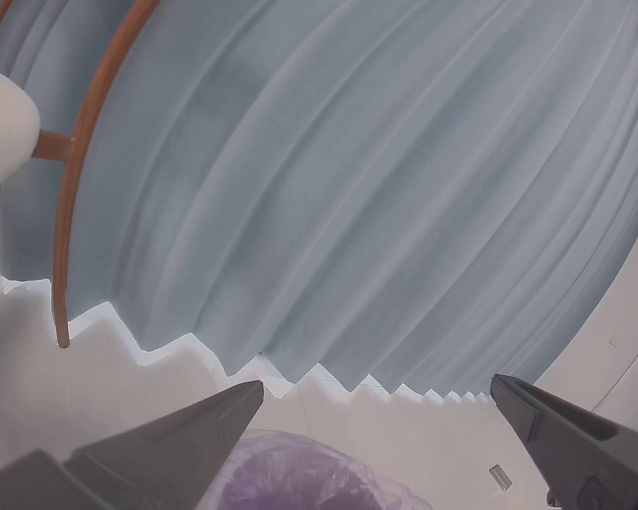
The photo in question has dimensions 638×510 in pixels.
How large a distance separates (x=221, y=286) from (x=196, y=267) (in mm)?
91

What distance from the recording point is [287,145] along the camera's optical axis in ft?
1.47

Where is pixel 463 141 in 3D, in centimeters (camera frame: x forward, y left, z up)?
(43.4, -29.6, 25.0)

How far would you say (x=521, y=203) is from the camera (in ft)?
1.92

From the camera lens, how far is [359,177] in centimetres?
40.5

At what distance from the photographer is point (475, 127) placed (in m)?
0.42

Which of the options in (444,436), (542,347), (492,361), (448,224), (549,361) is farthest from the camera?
(549,361)

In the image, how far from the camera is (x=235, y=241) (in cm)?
52.0

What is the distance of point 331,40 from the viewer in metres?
0.31

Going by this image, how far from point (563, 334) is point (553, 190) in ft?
4.79

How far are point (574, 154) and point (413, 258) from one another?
26.96 inches

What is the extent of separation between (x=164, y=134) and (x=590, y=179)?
4.348 ft

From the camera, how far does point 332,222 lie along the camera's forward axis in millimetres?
436

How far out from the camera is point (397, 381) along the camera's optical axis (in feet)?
2.60

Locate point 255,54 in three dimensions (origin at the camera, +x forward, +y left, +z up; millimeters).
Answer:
(322, 113, 308)

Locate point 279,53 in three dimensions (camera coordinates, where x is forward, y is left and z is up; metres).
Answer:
(0.306, 0.072, 0.294)

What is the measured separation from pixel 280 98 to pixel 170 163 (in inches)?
8.51

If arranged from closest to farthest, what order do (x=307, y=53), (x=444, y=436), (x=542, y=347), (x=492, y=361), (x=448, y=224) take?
(x=307, y=53) → (x=448, y=224) → (x=444, y=436) → (x=492, y=361) → (x=542, y=347)

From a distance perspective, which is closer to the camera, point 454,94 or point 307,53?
point 307,53

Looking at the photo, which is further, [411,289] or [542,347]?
[542,347]

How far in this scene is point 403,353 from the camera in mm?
786

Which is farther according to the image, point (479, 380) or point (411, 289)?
point (479, 380)

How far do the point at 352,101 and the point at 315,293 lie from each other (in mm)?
421
